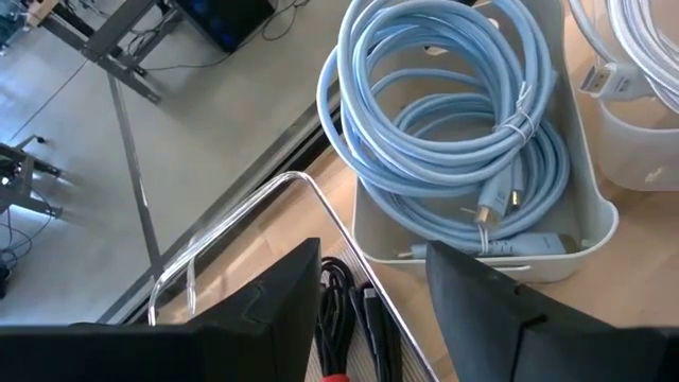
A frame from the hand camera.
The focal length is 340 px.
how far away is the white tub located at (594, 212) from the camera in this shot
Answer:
Approximately 0.19 m.
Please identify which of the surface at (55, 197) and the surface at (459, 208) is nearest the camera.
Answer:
The surface at (459, 208).
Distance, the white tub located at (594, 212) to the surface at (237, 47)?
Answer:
Approximately 2.68 m.
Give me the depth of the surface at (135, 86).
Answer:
Approximately 2.55 m.
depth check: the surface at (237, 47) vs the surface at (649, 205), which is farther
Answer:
The surface at (237, 47).
